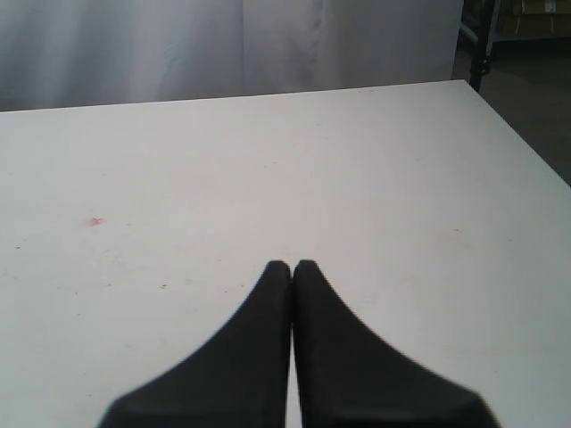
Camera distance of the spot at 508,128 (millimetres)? 549
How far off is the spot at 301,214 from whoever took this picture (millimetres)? 431
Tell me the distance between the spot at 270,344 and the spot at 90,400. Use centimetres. 26.5
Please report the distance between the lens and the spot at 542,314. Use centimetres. 32.3
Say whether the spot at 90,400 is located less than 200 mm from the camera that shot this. no
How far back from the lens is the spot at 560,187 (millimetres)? 446
